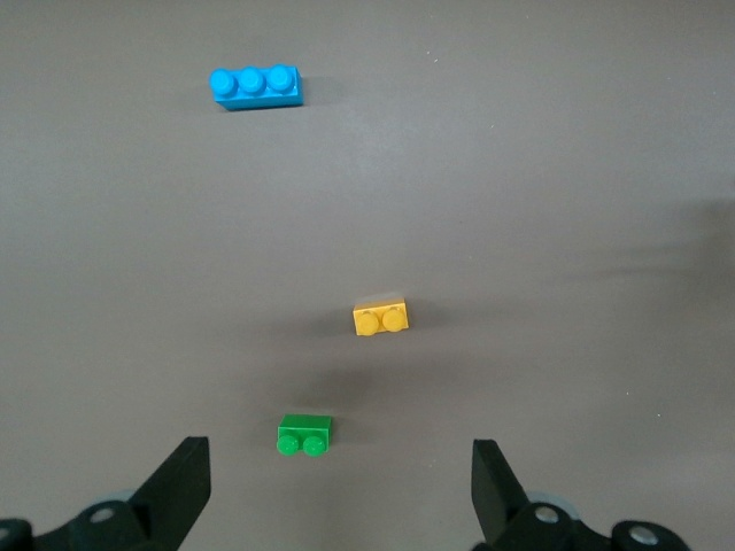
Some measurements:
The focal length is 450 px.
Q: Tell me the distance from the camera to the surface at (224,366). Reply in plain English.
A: I'd estimate 575 mm.
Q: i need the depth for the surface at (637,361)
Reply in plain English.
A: The camera is 569 mm from the surface at (637,361).
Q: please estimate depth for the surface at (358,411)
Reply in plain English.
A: About 583 mm from the camera.
